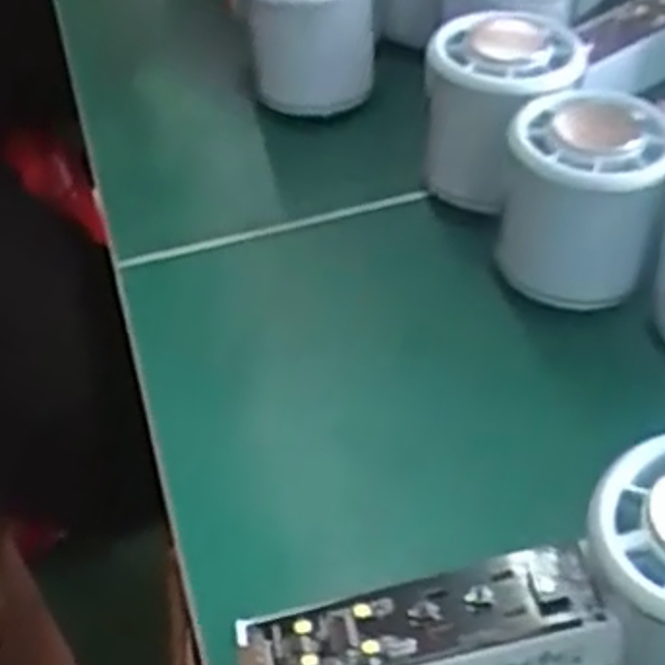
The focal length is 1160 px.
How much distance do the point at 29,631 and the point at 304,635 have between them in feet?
1.66

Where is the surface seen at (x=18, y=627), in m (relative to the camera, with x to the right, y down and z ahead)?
(-0.205, 0.193, 0.747)

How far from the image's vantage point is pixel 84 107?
0.53m

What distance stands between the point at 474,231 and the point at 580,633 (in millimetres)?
194

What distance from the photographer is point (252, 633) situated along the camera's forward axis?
304 millimetres

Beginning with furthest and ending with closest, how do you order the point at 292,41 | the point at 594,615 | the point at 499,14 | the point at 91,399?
the point at 91,399, the point at 292,41, the point at 499,14, the point at 594,615

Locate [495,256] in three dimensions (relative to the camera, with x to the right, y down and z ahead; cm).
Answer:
(5.9, -2.8, 42.4)

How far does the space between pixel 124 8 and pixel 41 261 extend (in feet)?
0.60

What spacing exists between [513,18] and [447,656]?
0.26 meters

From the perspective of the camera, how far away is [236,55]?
0.53 m

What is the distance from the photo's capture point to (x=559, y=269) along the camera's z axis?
0.40 meters

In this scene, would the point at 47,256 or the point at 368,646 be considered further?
the point at 47,256

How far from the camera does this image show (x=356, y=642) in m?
0.30

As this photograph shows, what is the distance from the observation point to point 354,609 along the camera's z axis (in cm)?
30.4

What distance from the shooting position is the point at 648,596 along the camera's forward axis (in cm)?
27.9

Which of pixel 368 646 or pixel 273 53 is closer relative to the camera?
pixel 368 646

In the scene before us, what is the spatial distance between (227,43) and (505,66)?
159 mm

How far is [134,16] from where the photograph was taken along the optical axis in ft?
1.91

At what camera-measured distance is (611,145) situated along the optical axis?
387mm

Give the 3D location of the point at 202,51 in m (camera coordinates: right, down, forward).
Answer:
(-0.060, -0.130, 0.541)

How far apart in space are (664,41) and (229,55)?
0.19m

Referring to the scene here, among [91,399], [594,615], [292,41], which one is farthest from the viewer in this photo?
[91,399]

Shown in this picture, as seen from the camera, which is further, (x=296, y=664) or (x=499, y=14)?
(x=499, y=14)
